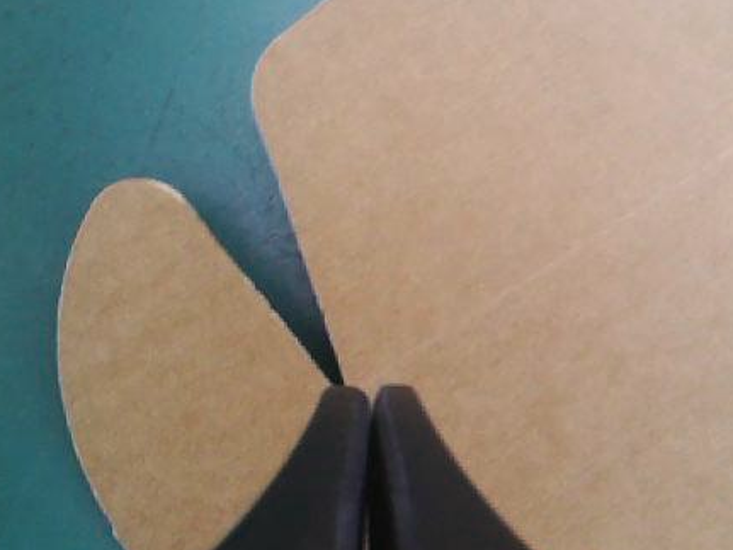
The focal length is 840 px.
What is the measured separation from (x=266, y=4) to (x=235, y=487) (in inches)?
6.69

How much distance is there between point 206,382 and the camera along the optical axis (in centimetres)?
29.4

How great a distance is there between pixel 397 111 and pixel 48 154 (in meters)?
0.126

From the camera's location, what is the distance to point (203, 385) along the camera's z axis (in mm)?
294

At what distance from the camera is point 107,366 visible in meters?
0.296

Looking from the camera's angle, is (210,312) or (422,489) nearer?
(422,489)

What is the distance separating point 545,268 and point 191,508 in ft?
0.486

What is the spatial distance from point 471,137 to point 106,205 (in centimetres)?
13.2

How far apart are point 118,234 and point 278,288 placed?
60 millimetres

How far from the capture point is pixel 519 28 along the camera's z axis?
26.6 centimetres

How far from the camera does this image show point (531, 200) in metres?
0.245

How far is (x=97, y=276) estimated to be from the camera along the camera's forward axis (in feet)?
0.973

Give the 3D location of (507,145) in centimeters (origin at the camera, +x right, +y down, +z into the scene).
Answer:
(4.3, -3.9, 25.4)

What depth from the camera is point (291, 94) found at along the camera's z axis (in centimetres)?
29.7

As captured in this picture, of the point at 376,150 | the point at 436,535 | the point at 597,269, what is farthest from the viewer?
the point at 376,150

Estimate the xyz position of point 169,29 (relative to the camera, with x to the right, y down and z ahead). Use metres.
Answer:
(-0.071, -0.088, 0.299)

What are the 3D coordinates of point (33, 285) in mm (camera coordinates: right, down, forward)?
(-117, 3, 297)

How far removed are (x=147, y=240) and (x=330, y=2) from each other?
109mm

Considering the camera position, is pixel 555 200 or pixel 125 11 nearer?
pixel 555 200

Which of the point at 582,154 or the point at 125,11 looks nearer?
the point at 582,154

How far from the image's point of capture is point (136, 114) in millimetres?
298

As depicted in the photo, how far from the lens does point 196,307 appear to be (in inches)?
11.60

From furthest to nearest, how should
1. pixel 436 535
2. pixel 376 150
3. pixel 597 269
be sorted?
pixel 376 150, pixel 597 269, pixel 436 535
